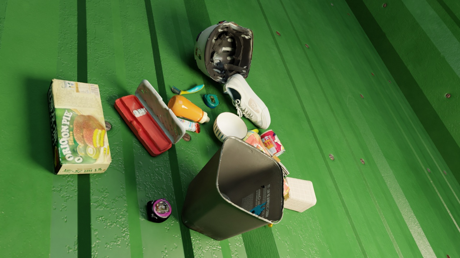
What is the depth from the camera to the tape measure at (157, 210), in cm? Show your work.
Opposite edges: (146, 210), (171, 210)
Real span across the line of sight ≈ 6.3 cm
Apparent span = 171 − 146 = 25 px
Focal length ≈ 330 px
Depth = focal length × real span / apparent span = 330 × 6.3 / 25 = 83.2 cm
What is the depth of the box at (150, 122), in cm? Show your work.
Opposite edges: (128, 95), (169, 148)
Real span across the line of sight ≈ 19.2 cm
Apparent span = √((169 − 128)² + (148 − 95)²) = 67 px
Depth = focal length × real span / apparent span = 330 × 19.2 / 67 = 94.6 cm
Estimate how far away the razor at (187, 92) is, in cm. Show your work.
Opposite edges: (171, 89), (204, 87)
Real span across the line of sight ≈ 11.6 cm
Apparent span = √((204 − 171)² + (89 − 87)²) = 33 px
Depth = focal length × real span / apparent span = 330 × 11.6 / 33 = 116.0 cm
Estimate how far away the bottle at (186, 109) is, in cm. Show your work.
Opposite edges: (171, 97), (207, 122)
Real span across the line of sight ≈ 14.2 cm
Apparent span = √((207 − 171)² + (122 − 97)²) = 44 px
Depth = focal length × real span / apparent span = 330 × 14.2 / 44 = 106.5 cm
